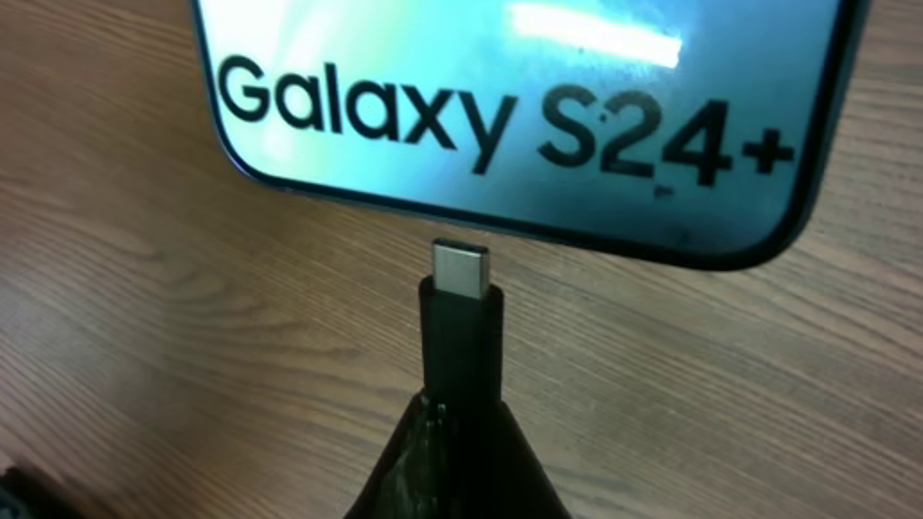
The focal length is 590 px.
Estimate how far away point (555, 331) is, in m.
0.340
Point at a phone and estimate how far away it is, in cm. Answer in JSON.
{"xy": [545, 65], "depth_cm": 5.9}
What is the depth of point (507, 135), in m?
0.064
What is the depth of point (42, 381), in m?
0.454
